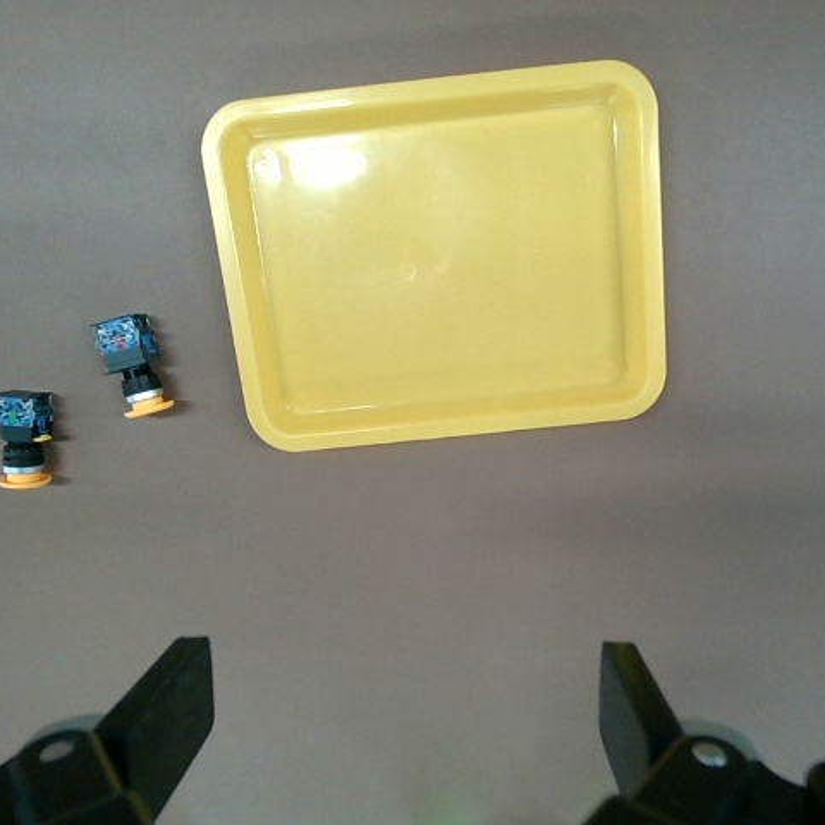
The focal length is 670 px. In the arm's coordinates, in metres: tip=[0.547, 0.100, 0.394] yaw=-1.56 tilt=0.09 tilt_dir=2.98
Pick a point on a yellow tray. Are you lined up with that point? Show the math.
Yellow tray: pixel (435, 258)
Where the gripper would land: (445, 391)
Error right in the picture ~ -0.007 m
Error up in the picture ~ 0.107 m
Picture right, in the arm's axes = (cos(yaw), sin(yaw)) = (cos(-1.56), sin(-1.56)) = (0.011, -1.000)
Picture up, in the arm's axes = (-sin(yaw), cos(yaw)) = (1.000, 0.011)
Move = error right * picture right + error up * picture up = -0.007 * (0.011, -1.000) + 0.107 * (1.000, 0.011) = (0.107, 0.008) m
New position = tip + move = (0.547, 0.100) + (0.107, 0.008) = (0.654, 0.108) m
Distance to move = sqrt(0.107**2 + 0.008**2) = 0.107 m
Lined up (within 0.02 m)? 0.107 >= 0.02, so no
